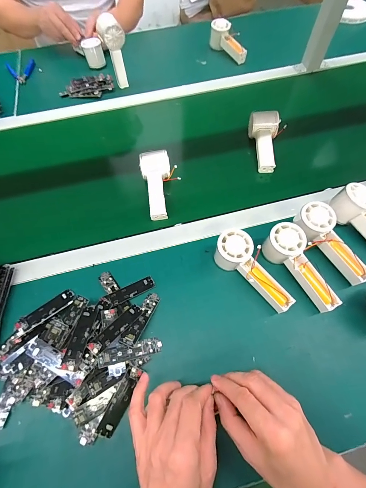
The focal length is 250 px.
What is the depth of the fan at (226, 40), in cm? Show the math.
Edges: (213, 19), (239, 65)
True size: about 15.6 cm
Size in pixels = sqrt((239 - 213)^2 + (65 - 19)^2) = 53 px
Distance from the camera = focal length * true size / size in pixels = 250 * 15.6 / 53 = 73.6 cm
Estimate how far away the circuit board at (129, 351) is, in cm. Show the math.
Edges: (96, 359), (162, 345)
True size: about 9.8 cm
Size in pixels = sqrt((162 - 96)^2 + (359 - 345)^2) = 67 px
Distance from the camera = focal length * true size / size in pixels = 250 * 9.8 / 67 = 36.6 cm
